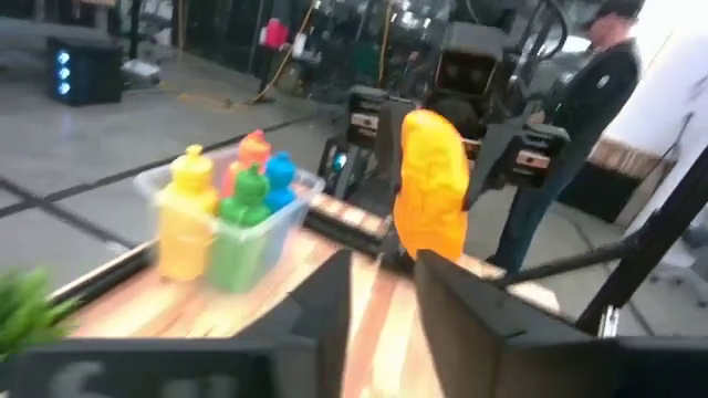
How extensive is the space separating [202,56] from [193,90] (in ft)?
3.197

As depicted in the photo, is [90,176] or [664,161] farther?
[664,161]

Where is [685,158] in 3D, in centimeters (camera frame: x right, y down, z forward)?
(313.5, -42.2, 338.0)

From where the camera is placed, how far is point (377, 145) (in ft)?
1.040

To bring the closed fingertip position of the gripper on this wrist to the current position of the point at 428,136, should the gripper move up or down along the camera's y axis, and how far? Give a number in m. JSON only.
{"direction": "up", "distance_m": 0.064}

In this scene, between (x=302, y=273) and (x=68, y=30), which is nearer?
(x=302, y=273)

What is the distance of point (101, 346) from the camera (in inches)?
1.34

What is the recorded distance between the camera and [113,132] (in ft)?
8.897

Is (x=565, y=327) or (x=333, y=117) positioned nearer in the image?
(x=565, y=327)

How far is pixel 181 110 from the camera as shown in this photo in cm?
358.3

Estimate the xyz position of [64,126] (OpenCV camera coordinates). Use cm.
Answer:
(-210.2, -55.0, 255.5)

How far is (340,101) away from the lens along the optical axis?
4.466 m

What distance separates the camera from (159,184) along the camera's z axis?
0.474 meters

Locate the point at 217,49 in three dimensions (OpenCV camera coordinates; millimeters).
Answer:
(-1892, -2094, 4851)

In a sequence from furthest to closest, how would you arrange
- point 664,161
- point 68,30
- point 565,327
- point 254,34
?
point 254,34 > point 664,161 > point 68,30 > point 565,327

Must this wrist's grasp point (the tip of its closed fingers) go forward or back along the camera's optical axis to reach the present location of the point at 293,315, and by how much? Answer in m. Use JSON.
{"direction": "back", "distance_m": 0.045}

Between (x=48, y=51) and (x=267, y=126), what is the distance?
1883 millimetres

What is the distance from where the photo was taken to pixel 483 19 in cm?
31.2

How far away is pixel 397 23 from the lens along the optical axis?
3989 mm

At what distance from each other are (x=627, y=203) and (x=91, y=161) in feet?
16.463

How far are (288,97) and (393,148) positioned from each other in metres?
4.713

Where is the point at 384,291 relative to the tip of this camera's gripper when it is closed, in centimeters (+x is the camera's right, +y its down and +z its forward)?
(4.2, 14.4, 55.3)

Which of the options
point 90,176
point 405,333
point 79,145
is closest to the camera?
point 405,333

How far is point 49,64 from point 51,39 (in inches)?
7.78

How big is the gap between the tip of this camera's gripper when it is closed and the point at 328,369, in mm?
51

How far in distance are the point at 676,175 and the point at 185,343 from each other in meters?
4.622

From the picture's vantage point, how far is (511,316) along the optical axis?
64 millimetres
